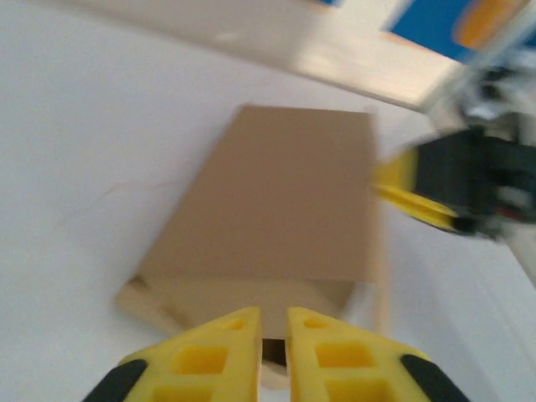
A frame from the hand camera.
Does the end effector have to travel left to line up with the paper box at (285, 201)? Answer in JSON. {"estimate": false}
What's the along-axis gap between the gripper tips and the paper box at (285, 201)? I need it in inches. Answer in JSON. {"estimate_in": 6.6}
